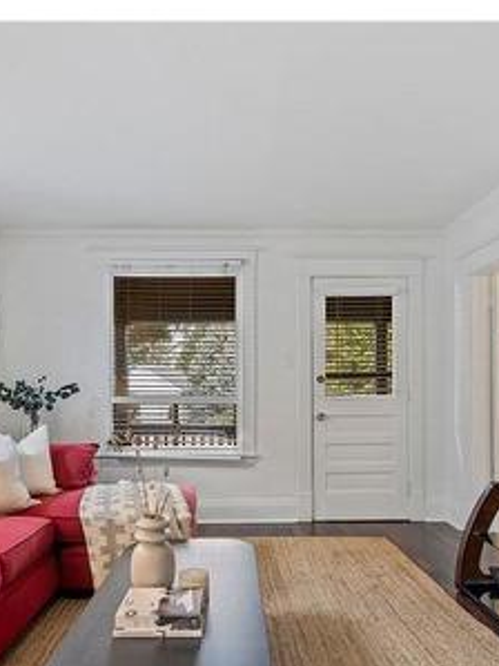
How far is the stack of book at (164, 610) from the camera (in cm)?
176.3
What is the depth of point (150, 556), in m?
2.04
